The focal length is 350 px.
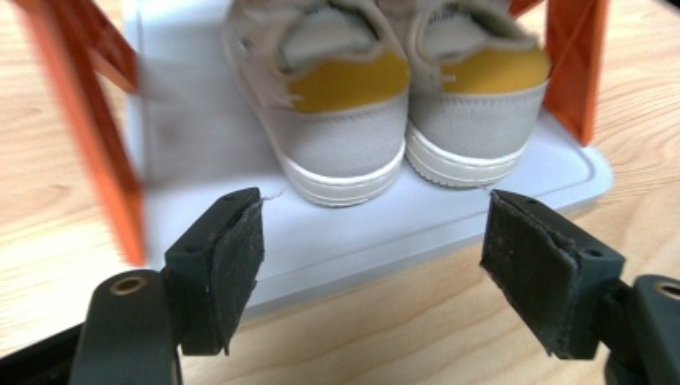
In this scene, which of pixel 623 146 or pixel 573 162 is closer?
pixel 573 162

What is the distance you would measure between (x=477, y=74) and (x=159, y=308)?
0.421ft

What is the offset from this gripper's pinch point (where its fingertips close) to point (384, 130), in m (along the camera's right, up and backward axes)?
(0.008, 0.032, -0.026)

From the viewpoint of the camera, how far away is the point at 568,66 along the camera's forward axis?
0.194 m

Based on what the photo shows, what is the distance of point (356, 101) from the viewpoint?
128mm

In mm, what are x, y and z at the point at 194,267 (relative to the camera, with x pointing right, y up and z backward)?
(-27, -14, -64)

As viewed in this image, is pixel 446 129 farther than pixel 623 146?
No

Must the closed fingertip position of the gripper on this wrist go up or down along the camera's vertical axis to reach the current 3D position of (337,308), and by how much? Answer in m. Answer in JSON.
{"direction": "down", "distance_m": 0.041}

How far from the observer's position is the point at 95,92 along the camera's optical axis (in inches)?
5.05

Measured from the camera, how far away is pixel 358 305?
148 mm

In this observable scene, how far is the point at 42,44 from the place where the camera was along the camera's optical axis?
10.8 centimetres

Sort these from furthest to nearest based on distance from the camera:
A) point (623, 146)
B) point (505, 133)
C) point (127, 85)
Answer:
point (623, 146), point (127, 85), point (505, 133)

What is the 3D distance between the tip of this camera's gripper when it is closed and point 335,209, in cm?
5.4

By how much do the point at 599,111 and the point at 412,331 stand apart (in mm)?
207

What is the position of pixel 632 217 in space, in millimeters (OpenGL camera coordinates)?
(157, -13, -186)

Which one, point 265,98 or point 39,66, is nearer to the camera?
point 265,98

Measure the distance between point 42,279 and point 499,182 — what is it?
0.214 metres

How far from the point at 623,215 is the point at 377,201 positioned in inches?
5.33

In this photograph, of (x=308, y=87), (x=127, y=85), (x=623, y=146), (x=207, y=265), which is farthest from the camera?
(x=623, y=146)

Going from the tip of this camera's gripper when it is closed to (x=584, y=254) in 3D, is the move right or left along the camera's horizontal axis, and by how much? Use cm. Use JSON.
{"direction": "right", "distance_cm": 3.7}

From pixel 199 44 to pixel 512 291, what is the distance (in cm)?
23.4

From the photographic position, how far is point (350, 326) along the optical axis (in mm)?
143

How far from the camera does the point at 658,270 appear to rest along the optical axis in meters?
0.169

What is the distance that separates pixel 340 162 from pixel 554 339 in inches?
3.75

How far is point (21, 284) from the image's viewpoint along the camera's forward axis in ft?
0.467

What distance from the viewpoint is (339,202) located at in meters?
0.163

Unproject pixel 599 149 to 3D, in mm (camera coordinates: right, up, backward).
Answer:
(160, 27, -214)
